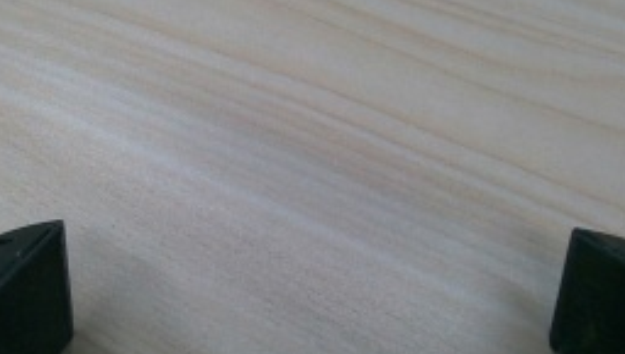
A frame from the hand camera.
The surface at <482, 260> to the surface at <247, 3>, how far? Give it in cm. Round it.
approximately 9 cm
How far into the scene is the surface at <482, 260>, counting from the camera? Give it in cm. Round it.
approximately 11 cm
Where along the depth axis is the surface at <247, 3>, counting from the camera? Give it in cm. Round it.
approximately 14 cm
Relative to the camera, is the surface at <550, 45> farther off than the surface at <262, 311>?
yes
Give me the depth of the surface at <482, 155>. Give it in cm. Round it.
approximately 13 cm
